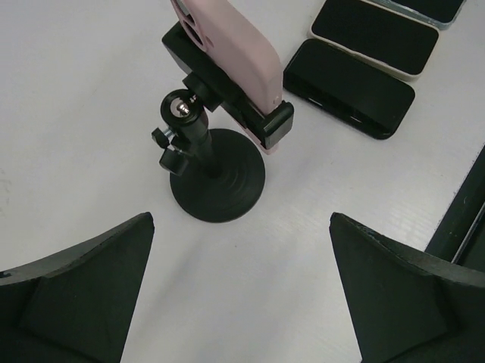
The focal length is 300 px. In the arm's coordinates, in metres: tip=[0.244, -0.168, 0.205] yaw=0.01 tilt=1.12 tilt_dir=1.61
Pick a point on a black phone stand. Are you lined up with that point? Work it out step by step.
Black phone stand: pixel (214, 165)
Going straight down, the gripper lands at: (254, 240)
Error right in the picture ≈ -0.039 m
Error up in the picture ≈ 0.075 m
Picture right, in the arm's axes = (cos(yaw), sin(yaw)) = (cos(0.01), sin(0.01)) = (1.000, 0.010)
Picture up, in the arm's axes = (-sin(yaw), cos(yaw)) = (-0.010, 1.000)
Move = error right × picture right + error up × picture up = -0.039 × (1.000, 0.010) + 0.075 × (-0.010, 1.000) = (-0.040, 0.075) m
Target = tip + move = (0.244, -0.168) + (-0.040, 0.075) = (0.204, -0.093) m
Distance to move = √((-0.040)² + 0.075²) = 0.085 m
Lined up (within 0.02 m)? 0.085 ≥ 0.02, so no
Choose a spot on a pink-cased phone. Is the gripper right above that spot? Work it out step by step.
Pink-cased phone: pixel (213, 23)
Going straight down, the gripper lands at: (254, 240)
Error right in the picture ≈ -0.010 m
Error up in the picture ≈ 0.083 m
Picture right, in the arm's axes = (cos(yaw), sin(yaw)) = (cos(0.01), sin(0.01)) = (1.000, 0.010)
Picture up, in the arm's axes = (-sin(yaw), cos(yaw)) = (-0.010, 1.000)
Move = error right × picture right + error up × picture up = -0.010 × (1.000, 0.010) + 0.083 × (-0.010, 1.000) = (-0.011, 0.083) m
Target = tip + move = (0.244, -0.168) + (-0.011, 0.083) = (0.233, -0.085) m
Distance to move = √((-0.011)² + 0.083²) = 0.084 m
Lined up (within 0.02 m)? 0.084 ≥ 0.02, so no
